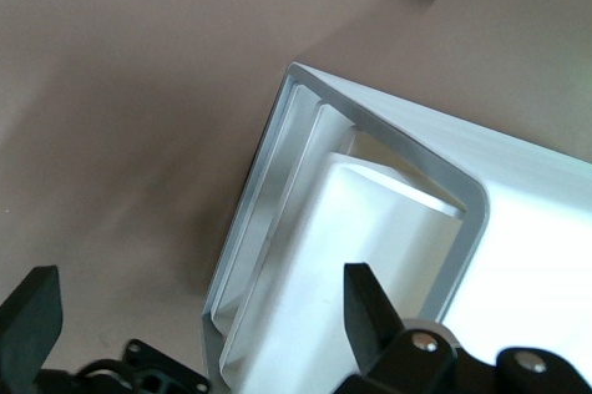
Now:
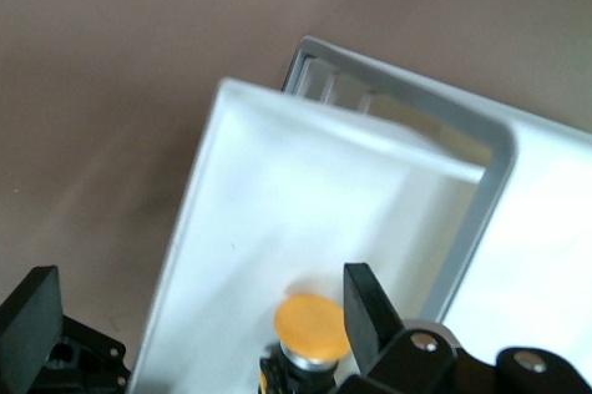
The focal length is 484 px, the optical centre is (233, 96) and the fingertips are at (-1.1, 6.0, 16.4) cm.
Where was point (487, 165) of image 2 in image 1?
[465, 214]
